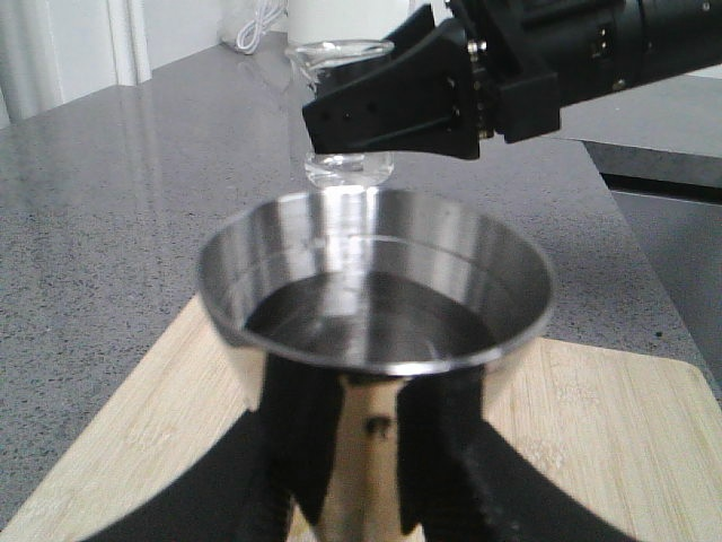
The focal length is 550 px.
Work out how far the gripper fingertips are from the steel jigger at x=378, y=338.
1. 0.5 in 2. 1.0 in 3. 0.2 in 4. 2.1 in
2
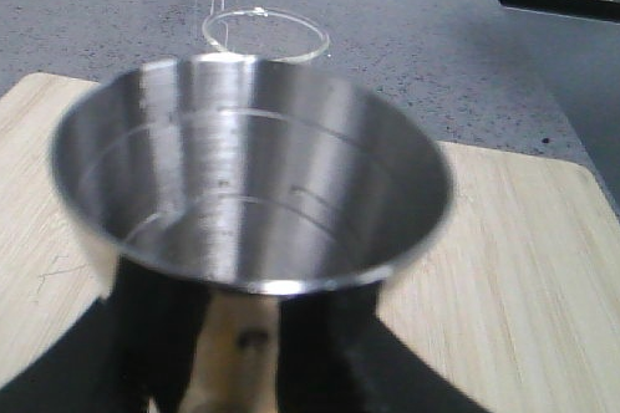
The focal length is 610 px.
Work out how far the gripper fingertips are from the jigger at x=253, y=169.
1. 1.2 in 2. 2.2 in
1
